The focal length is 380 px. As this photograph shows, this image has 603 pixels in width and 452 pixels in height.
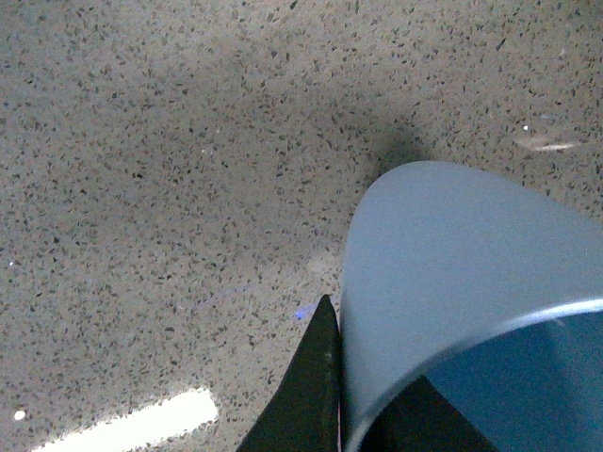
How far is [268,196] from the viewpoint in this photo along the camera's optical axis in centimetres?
17.4

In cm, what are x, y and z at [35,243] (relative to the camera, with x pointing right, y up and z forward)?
(-12.1, -0.5, 17.0)

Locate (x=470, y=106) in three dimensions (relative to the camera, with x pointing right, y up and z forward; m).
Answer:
(0.079, 0.058, 0.174)

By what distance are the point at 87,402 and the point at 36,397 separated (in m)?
0.023

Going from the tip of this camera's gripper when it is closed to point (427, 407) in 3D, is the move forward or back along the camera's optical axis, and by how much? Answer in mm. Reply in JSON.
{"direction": "back", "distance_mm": 39}

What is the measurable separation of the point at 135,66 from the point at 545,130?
192 mm

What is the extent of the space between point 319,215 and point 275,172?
2.8cm

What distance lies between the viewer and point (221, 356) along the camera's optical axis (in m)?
0.180

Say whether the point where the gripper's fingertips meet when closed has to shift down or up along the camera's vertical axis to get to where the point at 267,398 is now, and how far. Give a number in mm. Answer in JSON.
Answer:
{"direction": "down", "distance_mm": 61}

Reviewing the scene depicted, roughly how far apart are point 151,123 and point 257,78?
0.171ft

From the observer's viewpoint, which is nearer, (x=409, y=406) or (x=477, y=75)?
(x=409, y=406)

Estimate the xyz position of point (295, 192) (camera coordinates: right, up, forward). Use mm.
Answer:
(-3, 18, 175)

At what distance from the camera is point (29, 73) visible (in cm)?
16.4

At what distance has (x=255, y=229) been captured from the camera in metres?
0.175

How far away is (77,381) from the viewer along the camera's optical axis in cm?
17.7

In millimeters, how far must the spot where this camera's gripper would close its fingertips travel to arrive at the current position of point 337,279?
79

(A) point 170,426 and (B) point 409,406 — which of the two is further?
(A) point 170,426

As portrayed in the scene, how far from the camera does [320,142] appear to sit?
0.566ft

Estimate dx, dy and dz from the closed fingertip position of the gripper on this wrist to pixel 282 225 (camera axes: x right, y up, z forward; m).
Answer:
(-0.018, 0.024, 0.074)

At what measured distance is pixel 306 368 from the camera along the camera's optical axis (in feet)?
0.233

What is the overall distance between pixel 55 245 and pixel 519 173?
219mm

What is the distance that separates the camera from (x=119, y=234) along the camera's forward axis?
0.563 feet

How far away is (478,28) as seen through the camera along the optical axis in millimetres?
171
